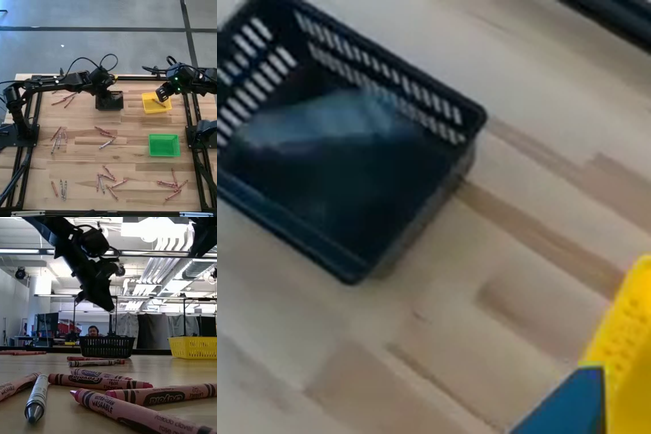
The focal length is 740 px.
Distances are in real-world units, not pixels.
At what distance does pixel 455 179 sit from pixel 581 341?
0.11 meters

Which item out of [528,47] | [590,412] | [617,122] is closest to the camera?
[590,412]

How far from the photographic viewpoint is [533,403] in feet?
1.26

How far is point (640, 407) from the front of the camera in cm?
36.5

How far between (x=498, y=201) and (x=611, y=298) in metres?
0.09

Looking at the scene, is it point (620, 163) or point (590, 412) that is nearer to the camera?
point (590, 412)

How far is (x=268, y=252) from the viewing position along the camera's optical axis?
1.486 ft

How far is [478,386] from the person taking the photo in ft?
1.29

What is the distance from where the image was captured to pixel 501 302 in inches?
16.05

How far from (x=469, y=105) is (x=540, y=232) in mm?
79

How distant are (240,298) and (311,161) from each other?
0.09 m

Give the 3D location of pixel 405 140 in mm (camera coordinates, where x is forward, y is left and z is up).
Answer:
(453, 14, 44)

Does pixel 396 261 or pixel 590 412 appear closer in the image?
pixel 590 412

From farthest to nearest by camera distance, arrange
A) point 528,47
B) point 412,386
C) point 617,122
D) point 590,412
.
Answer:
1. point 528,47
2. point 617,122
3. point 412,386
4. point 590,412

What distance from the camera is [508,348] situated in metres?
0.40

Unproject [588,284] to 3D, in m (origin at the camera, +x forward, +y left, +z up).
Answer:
(0.399, -0.084, -0.036)

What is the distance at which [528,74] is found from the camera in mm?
456

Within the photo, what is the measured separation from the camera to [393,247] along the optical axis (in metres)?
0.38

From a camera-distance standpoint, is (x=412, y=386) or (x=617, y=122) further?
(x=617, y=122)

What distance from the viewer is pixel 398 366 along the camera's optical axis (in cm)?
40.9

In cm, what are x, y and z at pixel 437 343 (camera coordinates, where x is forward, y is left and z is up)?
(40.8, -0.3, -6.8)

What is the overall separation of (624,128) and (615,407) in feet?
0.53

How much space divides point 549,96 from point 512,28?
54 mm
